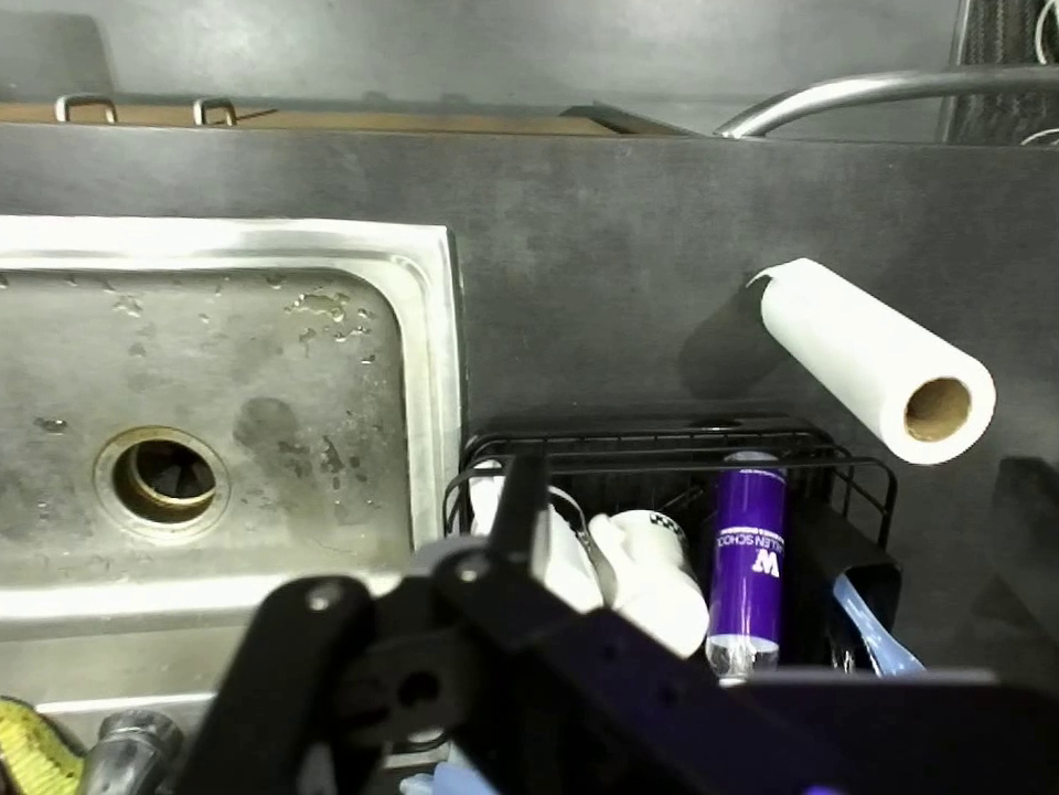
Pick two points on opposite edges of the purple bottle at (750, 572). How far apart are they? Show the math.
True size ~ 4.6 cm
Opposite edges: (713, 571), (783, 574)
Size in pixels = sqrt((783 - 713)**2 + (574 - 571)**2) = 70 px
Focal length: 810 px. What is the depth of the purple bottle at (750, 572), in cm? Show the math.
Depth = focal length * true size / size in pixels = 810 * 4.6 / 70 = 53.2 cm
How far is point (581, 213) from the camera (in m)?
0.569
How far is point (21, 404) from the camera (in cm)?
68.1
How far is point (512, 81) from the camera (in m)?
1.327
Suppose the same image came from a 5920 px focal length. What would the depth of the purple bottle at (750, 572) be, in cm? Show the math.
Depth = focal length * true size / size in pixels = 5920 * 4.6 / 70 = 389.0 cm
